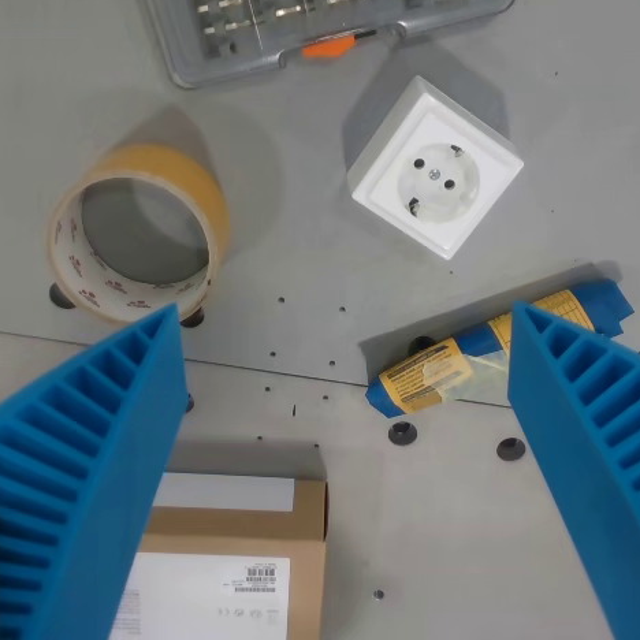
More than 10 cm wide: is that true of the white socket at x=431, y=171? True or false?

False

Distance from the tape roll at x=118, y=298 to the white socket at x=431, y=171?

~18.0 cm

